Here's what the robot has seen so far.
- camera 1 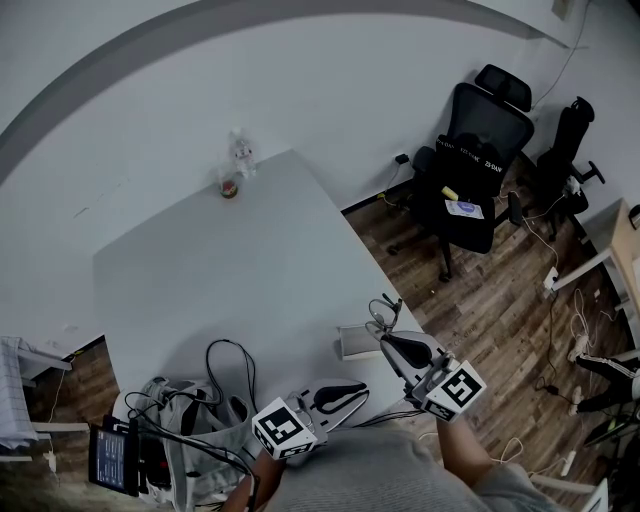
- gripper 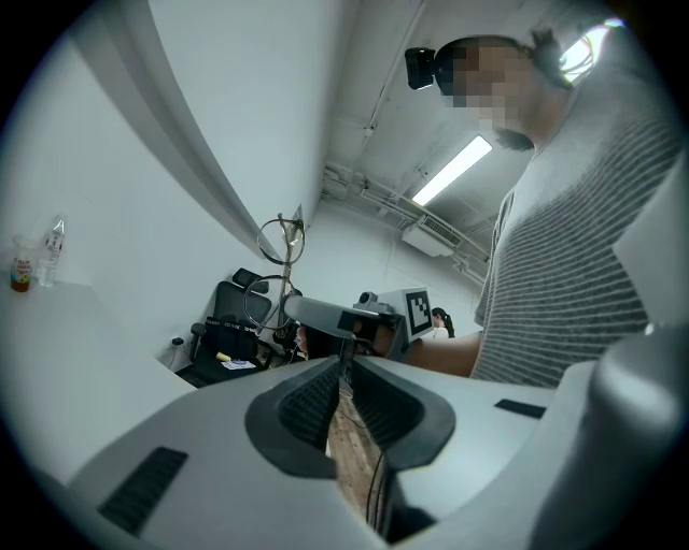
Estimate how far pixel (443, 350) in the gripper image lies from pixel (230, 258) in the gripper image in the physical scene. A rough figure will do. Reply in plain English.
Roughly 1668 millimetres in a straight line.

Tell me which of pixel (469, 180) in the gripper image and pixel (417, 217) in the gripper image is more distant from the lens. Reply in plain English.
That would be pixel (417, 217) in the gripper image.

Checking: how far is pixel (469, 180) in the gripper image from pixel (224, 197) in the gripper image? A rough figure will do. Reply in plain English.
Roughly 2965 millimetres in a straight line.

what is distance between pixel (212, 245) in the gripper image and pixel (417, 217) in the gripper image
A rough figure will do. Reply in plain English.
It comes to 3258 millimetres.

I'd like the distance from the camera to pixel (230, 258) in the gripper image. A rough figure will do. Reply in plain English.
That's 1320 millimetres.

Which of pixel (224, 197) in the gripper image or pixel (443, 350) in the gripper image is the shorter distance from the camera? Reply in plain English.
Pretty sure it's pixel (443, 350) in the gripper image.

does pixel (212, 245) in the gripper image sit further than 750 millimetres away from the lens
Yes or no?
Yes

